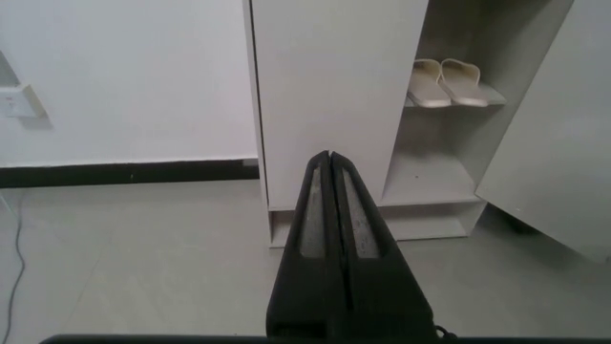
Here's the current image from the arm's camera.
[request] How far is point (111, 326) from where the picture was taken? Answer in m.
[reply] 0.620m
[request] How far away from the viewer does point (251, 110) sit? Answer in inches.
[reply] 31.2in
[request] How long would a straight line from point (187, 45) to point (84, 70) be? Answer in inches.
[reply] 9.5in
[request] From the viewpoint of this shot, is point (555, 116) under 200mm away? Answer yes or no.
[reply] No
